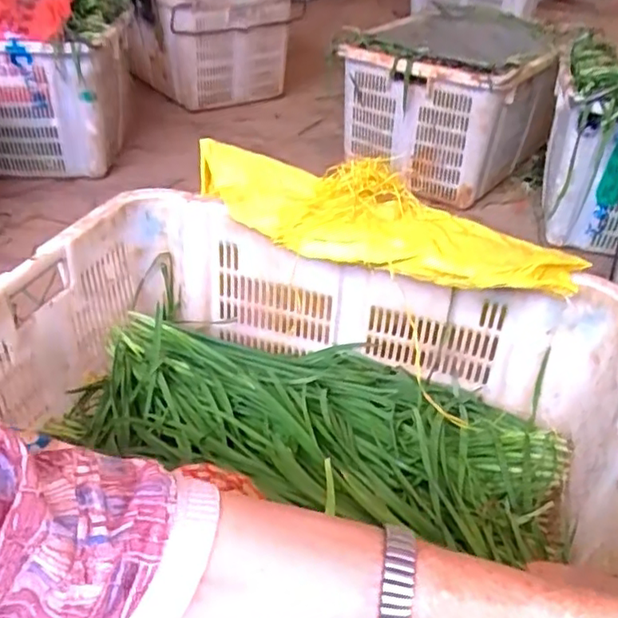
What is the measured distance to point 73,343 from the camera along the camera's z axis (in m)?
0.841

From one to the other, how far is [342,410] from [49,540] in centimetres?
59.6

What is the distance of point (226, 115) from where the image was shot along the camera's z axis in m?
2.159

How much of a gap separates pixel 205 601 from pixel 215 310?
697 millimetres

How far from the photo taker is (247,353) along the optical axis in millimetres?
885

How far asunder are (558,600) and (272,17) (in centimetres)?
196.0

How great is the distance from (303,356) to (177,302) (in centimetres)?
20.8

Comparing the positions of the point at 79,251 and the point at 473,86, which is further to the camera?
the point at 473,86

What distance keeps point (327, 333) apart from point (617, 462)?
0.405 metres

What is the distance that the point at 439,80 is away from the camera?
1.440 m

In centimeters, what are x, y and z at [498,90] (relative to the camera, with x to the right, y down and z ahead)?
(42.4, -48.9, 143.1)

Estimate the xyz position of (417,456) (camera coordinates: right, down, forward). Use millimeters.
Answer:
(122, 167, 722)

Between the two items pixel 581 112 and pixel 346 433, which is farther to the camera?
pixel 581 112

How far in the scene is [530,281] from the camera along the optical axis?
697 mm

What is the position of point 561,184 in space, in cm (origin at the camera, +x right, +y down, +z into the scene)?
(55.4, -27.2, 140.4)

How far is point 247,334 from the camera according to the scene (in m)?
0.939

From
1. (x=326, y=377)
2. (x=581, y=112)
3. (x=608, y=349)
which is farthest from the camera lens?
(x=581, y=112)

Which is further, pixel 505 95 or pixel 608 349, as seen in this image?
pixel 505 95

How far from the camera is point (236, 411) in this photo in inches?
30.70

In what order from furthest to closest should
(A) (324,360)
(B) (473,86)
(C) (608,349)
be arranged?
(B) (473,86) → (A) (324,360) → (C) (608,349)

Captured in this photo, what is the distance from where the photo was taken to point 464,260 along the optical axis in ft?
2.308

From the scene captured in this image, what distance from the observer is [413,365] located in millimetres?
882

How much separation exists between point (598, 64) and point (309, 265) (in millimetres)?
982
